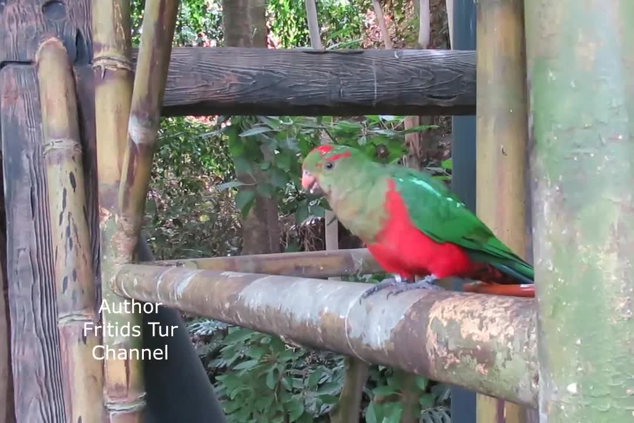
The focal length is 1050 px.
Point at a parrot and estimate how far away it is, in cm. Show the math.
Position in the image: (408, 222)
Opposite edges: (303, 162), (526, 284)
Apparent span = √((526 - 303)² + (284 - 162)²) = 254 px
True span ≈ 29.0 cm
Distance = focal length · true span / apparent span = 1050 · 29.0 / 254 = 119.9 cm
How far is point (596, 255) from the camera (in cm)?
69.8
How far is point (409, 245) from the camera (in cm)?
118.7
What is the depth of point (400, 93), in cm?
158.2
